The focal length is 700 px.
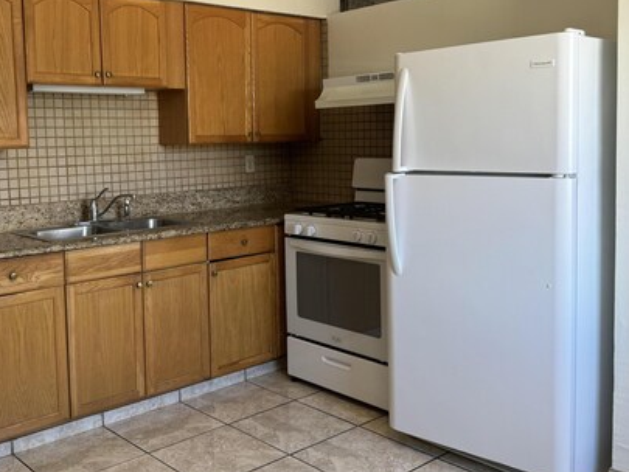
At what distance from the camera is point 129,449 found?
2982 mm

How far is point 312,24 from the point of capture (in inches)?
164

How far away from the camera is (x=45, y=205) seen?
3443mm

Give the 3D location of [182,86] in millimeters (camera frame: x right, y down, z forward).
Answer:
(-696, -790, 3601)

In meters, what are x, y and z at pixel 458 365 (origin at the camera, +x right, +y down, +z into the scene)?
(0.55, 0.49, 2.76)

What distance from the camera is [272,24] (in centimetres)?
396

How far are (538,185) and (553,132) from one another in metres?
0.19

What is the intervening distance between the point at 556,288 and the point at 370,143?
1879 millimetres

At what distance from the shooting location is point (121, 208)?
3.73 metres

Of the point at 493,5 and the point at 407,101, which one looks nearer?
the point at 407,101

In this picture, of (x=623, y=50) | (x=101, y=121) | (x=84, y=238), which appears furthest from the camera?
(x=101, y=121)

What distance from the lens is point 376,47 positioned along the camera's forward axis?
154 inches

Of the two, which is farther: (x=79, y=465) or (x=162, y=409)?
(x=162, y=409)

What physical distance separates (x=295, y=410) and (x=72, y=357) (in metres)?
1.09

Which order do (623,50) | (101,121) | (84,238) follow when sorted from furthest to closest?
(101,121), (84,238), (623,50)

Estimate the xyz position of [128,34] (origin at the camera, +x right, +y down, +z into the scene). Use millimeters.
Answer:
(-920, -993, 3338)

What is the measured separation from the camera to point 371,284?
3288 millimetres

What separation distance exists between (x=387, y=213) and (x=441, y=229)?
0.78 feet

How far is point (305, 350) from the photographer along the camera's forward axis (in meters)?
3.67

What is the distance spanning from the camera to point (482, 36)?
11.2 feet

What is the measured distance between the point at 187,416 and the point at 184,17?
2.01 metres

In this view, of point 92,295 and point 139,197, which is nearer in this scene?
point 92,295

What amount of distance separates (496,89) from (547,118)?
0.22m
